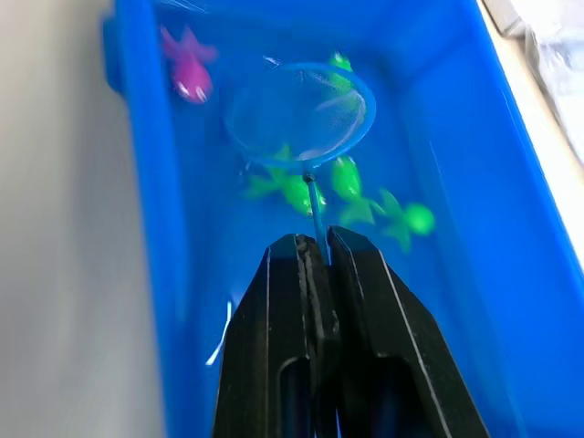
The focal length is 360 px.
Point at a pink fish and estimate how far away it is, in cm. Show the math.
Position in the image: (189, 55)
Opposite edges: (184, 31), (205, 100)
Span in pixels = sqrt((205 - 184)^2 + (100 - 31)^2) = 72 px
Physical span: about 3.6 cm
Depth = focal length * physical span / span in pixels = 360 * 3.6 / 72 = 18.0 cm
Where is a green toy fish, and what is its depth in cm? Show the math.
Position in the image: (414, 219)
Opposite edges: (382, 201), (422, 235)
Span in pixels = sqrt((422 - 382)^2 + (235 - 201)^2) = 52 px
Physical span: about 3.1 cm
Depth = focal length * physical span / span in pixels = 360 * 3.1 / 52 = 21.5 cm
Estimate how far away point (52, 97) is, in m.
0.147
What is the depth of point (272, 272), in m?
0.071
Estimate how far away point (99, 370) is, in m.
0.120
